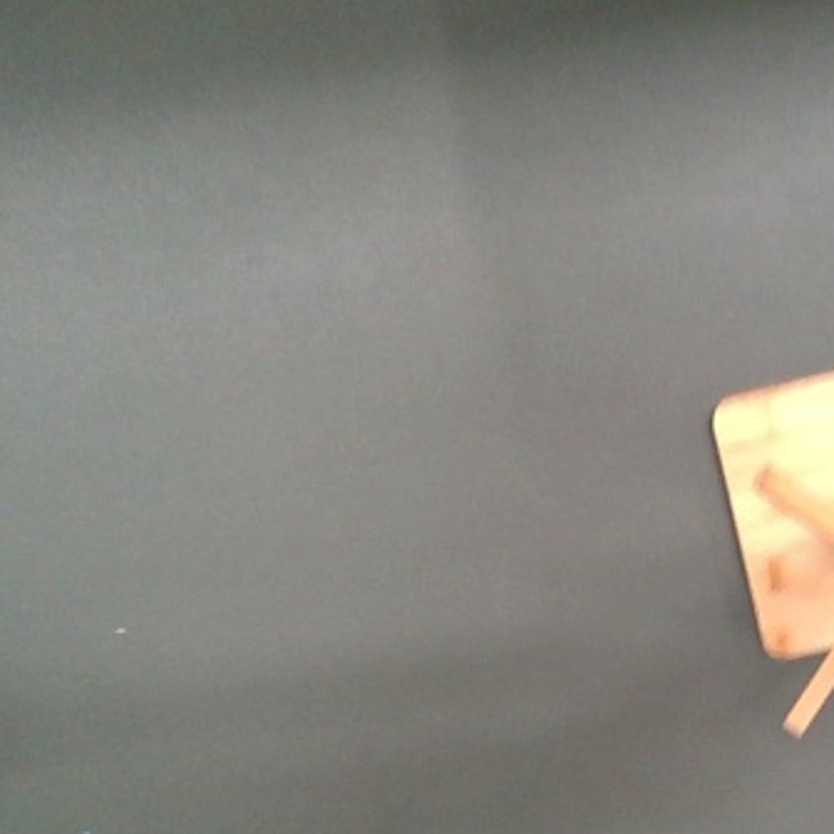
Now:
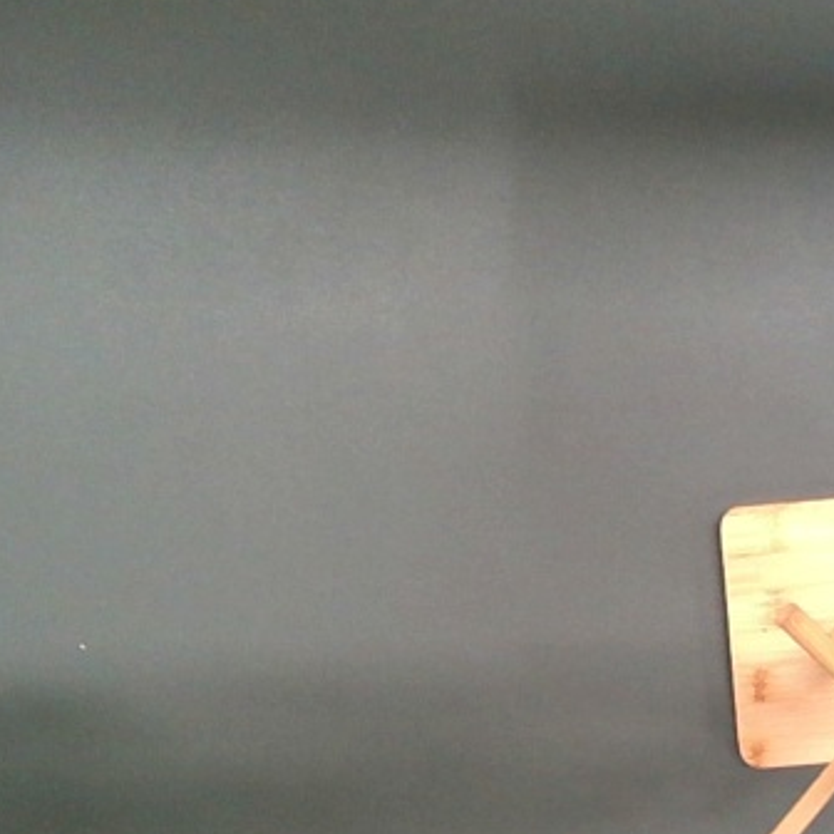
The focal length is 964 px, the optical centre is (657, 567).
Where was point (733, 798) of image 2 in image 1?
[763, 691]
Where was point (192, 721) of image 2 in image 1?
[233, 687]
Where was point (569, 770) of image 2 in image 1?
[601, 685]
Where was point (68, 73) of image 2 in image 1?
[1, 64]
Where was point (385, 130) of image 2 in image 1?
[321, 72]
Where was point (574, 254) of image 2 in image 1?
[528, 169]
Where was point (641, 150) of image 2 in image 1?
[578, 50]
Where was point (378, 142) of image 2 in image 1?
[316, 86]
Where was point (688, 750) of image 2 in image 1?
[714, 649]
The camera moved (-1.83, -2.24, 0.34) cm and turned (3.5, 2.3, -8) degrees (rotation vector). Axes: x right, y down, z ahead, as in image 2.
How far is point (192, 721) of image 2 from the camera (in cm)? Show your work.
Match in image 1: (233, 687)
Lens distortion: small
With the camera's turn undone = (233, 687) rotated by (-3.5, -2.3, 8) degrees = (165, 685)
Disparity in y = 685 - 721 = -36 px
Pixels from centre = 685 - 567 = 118 px
Depth = (focal length × move down - pixels from centre × move ahead) / disparity = (964 × (-2.24) - 118 × 0.34) / (-36) = (-2159.36 - 40.12) / (-36) = -2199.48 / (-36) = 61.1 cm
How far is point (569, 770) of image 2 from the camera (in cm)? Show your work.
Match in image 1: (601, 685)
Lens distortion: small
With the camera's turn undone = (601, 685) rotated by (-3.5, -2.3, 8) degrees = (541, 734)
Disparity in y = 734 - 770 = -36 px
Pixels from centre = 734 - 567 = 167 px
Depth = (focal length × move down - pixels from centre × move ahead) / disparity = (964 × (-2.24) - 167 × 0.34) / (-36) = (-2159.36 - 56.78) / (-36) = -2216.14 / (-36) = 61.6 cm
